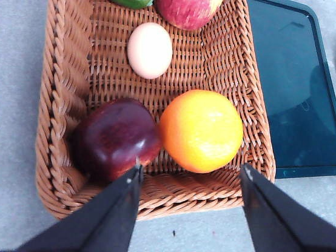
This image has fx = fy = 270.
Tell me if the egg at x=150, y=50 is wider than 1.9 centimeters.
Yes
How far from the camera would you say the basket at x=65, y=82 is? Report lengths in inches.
About 8.4 inches
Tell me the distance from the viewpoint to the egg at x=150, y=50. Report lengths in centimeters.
About 26.3 centimeters
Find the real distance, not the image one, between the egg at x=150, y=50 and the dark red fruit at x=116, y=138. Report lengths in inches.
About 3.9 inches
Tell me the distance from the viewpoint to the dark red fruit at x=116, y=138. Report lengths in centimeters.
About 20.1 centimeters
